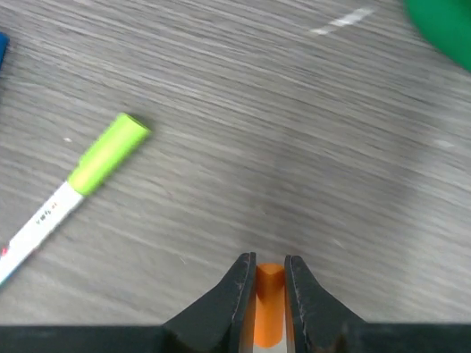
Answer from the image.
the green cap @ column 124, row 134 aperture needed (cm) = 1.3
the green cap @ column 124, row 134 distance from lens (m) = 0.156
